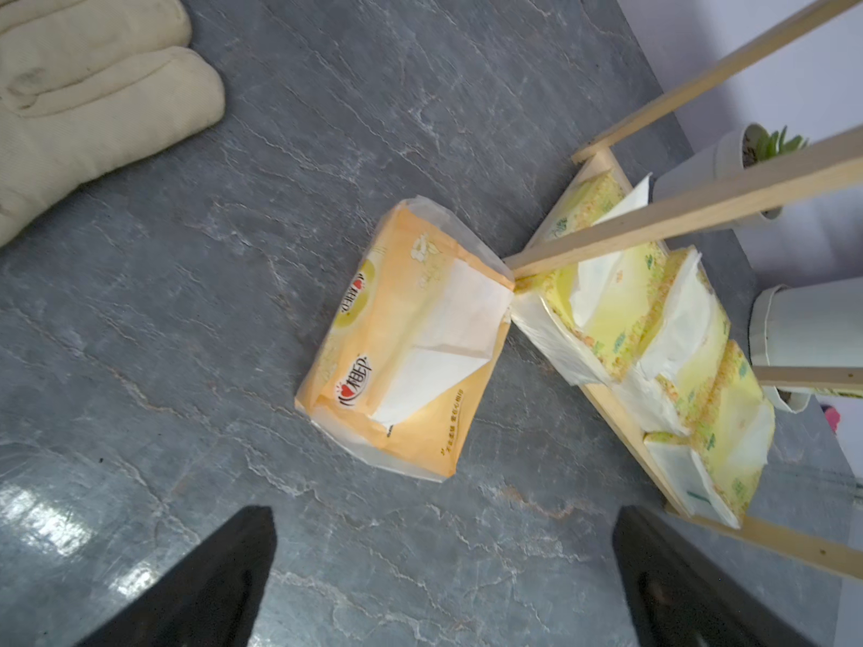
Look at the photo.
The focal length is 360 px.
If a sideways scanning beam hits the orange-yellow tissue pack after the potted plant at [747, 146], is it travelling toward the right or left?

left

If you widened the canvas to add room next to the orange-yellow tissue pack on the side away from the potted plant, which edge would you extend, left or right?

left

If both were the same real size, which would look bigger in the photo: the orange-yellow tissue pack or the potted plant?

the orange-yellow tissue pack

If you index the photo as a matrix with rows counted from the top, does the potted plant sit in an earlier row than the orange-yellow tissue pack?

yes

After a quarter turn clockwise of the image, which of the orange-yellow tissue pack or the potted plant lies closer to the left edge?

the orange-yellow tissue pack

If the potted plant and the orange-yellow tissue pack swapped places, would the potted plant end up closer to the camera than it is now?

yes

